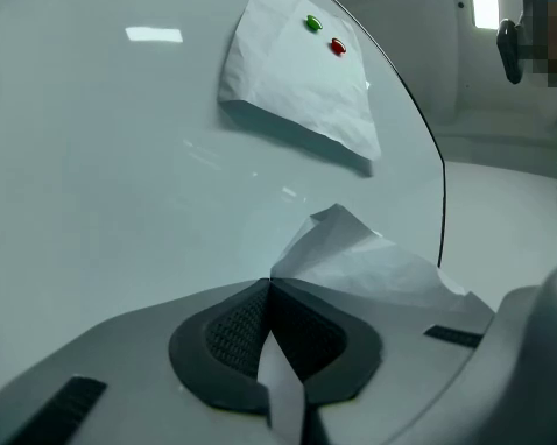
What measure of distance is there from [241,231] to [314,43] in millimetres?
252

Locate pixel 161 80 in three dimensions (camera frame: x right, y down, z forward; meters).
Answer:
(-0.084, -0.099, 0.085)

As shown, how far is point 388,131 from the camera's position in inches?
9.72

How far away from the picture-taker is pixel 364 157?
0.663 ft

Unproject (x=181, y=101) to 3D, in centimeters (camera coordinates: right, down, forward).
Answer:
(-6.9, -8.3, 9.5)

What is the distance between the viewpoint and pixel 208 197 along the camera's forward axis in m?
0.111

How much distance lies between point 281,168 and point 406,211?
25.7 cm

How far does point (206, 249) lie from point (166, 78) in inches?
5.06

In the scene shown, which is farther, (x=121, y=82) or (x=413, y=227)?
(x=413, y=227)

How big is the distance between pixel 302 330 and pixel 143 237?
0.103 metres

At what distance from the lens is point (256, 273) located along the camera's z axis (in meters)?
0.131

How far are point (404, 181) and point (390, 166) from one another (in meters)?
0.058

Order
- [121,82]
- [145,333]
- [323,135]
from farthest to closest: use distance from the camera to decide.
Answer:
1. [323,135]
2. [145,333]
3. [121,82]

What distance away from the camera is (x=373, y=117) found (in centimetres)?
22.2

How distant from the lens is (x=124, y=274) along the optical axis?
0.085m

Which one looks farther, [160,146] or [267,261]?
[267,261]

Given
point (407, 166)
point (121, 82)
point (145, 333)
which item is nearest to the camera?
point (121, 82)

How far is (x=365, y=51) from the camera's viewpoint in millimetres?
235

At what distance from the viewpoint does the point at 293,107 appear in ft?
0.428

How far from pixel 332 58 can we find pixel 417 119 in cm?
36.6

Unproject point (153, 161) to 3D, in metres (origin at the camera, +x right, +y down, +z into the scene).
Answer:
(-0.079, -0.036, 0.091)

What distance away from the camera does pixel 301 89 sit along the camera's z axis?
0.137 meters

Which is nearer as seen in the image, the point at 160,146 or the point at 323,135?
the point at 160,146
